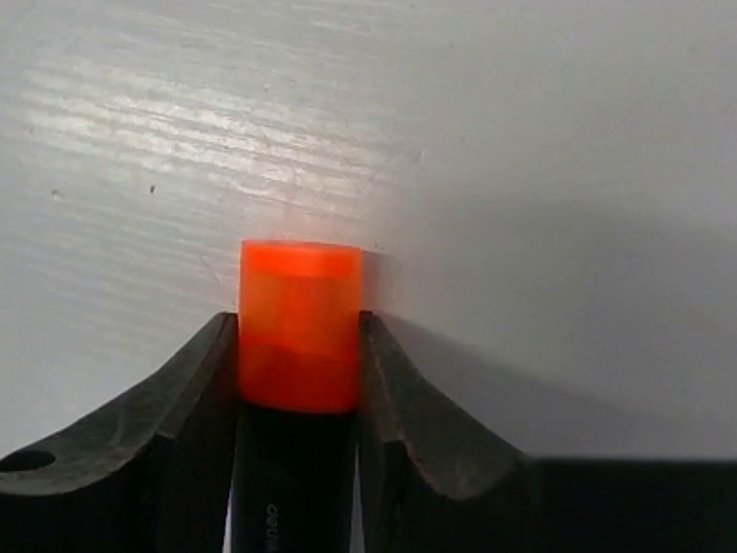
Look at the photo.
**Judging from the image, how far is the surface at (539,348) from the surface at (734,22)?
A. 43 millimeters
B. 79 millimeters
C. 272 millimeters
D. 146 millimeters**
B

**The surface at (577,421) — depth?
A. 156 millimeters
B. 23 millimeters
C. 82 millimeters
D. 43 millimeters**
A

**Of the two, the surface at (33,297) and the surface at (297,426), which one is farther back?
A. the surface at (297,426)
B. the surface at (33,297)**
B

**Estimate depth: the surface at (539,348).
A. 322 millimeters
B. 155 millimeters
C. 669 millimeters
D. 1387 millimeters**
B

